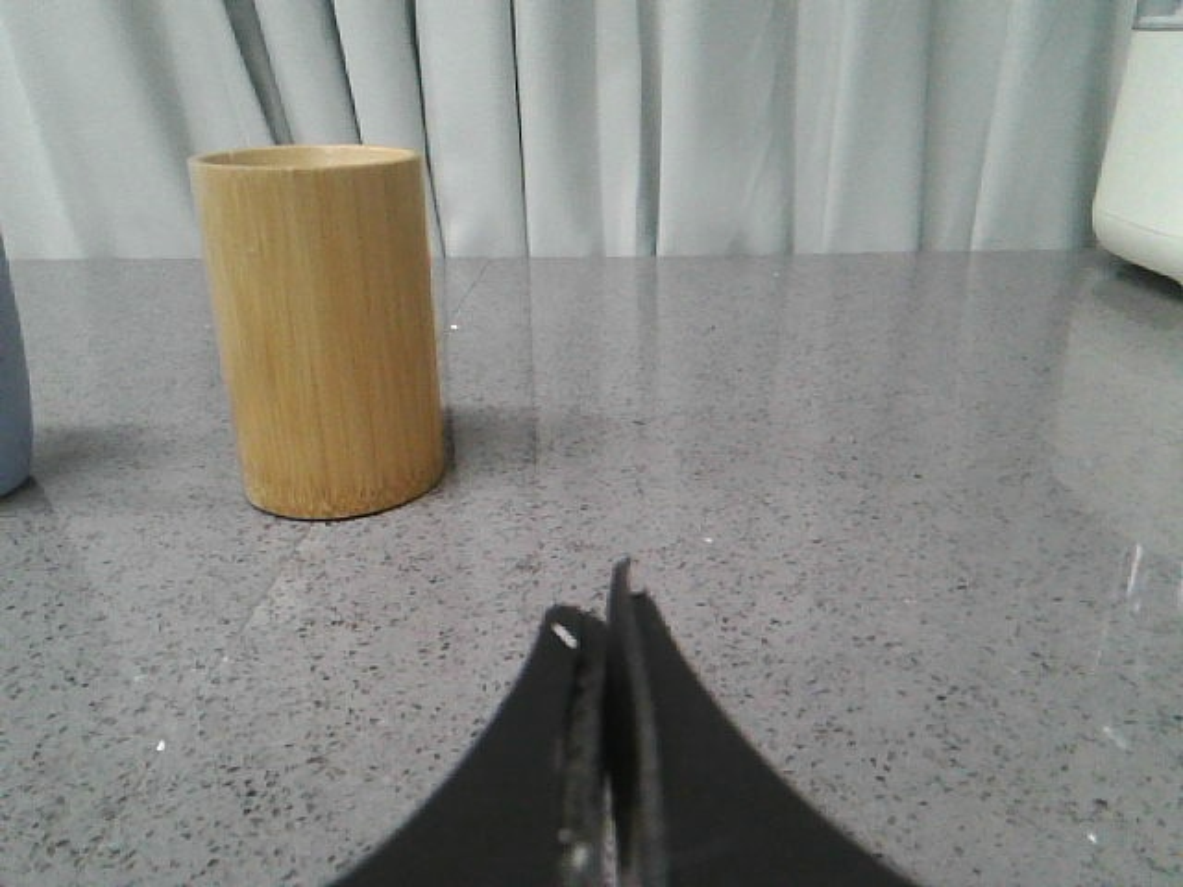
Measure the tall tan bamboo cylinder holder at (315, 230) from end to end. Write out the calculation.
Physical size ~ 14.8 cm
Edges: (304, 146), (335, 516)
Size in the image = sqrt((335 - 304)**2 + (516 - 146)**2) = 371 px
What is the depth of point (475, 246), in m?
0.768
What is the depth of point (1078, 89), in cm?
68.9
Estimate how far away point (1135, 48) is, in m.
0.616
